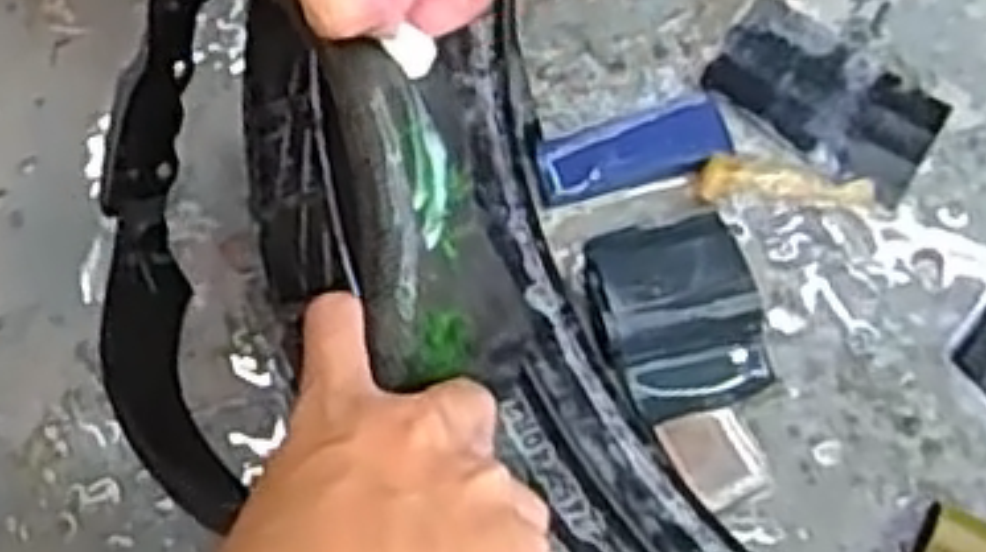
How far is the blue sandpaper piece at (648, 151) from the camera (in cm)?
75.5
